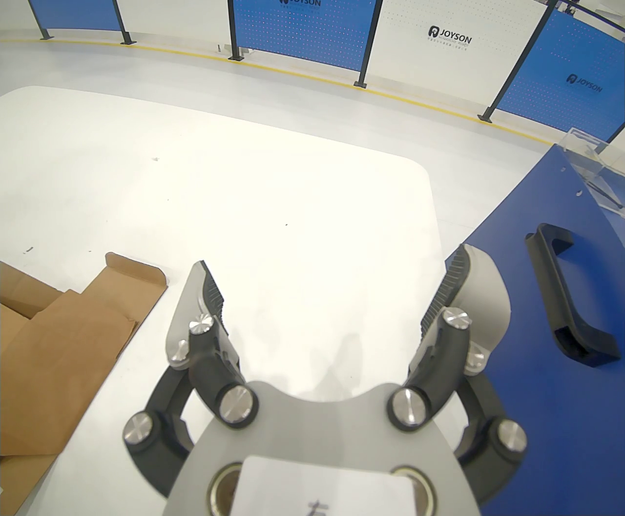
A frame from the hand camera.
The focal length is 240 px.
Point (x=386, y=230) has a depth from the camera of 35.7 cm.
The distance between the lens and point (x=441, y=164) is 188.8 cm.
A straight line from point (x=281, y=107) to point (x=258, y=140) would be 201.2 cm long.
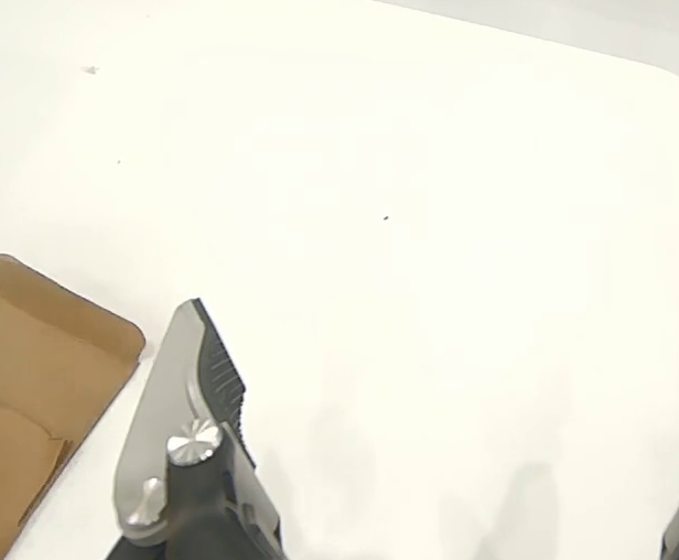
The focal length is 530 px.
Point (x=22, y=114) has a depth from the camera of 40.3 cm.
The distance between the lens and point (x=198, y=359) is 10.7 cm.
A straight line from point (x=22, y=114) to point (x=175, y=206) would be 14.8 cm long.
